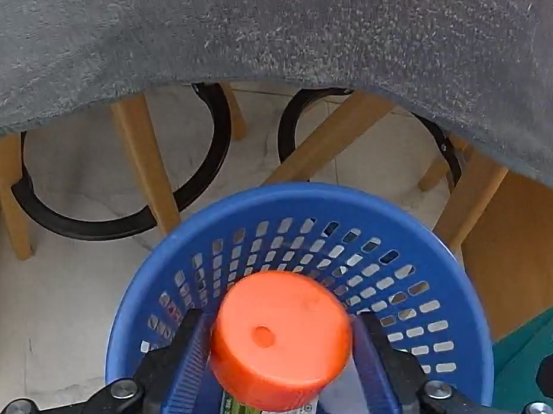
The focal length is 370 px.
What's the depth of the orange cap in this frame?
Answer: around 0.104 m
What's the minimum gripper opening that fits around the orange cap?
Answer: around 0.041 m
